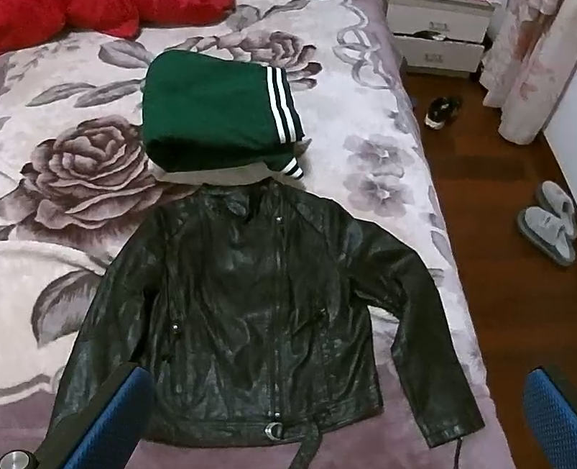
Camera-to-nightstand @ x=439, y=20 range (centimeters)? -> Roughly 151.0 centimetres.
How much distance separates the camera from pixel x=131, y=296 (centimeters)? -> Roughly 72.5 centimetres from the viewpoint.
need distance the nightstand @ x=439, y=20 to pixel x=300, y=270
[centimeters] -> Approximately 129.2 centimetres.
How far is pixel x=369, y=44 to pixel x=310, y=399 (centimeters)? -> Around 98.7 centimetres, point to point.
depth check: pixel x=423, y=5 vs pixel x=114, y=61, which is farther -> Pixel x=423, y=5 is more distant.
